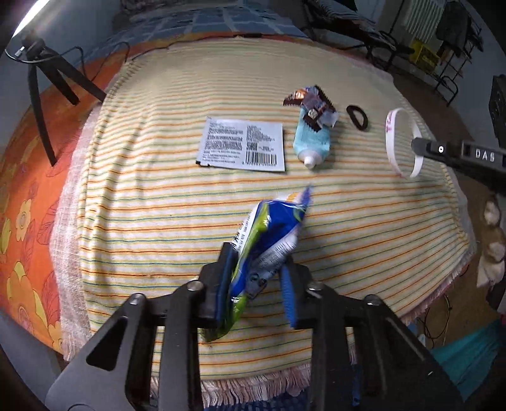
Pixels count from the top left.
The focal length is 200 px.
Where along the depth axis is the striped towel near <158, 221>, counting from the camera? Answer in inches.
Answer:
5.4 in or so.
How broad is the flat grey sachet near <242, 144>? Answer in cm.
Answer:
7.9 cm
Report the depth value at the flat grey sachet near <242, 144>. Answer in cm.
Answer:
Approximately 17.6 cm.
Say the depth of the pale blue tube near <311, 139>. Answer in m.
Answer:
About 0.171 m from the camera.
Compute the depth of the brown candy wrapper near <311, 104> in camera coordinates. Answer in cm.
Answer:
Its depth is about 16.5 cm.
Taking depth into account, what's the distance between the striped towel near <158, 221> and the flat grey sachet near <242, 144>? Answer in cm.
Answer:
Straight line: 10.0 cm.
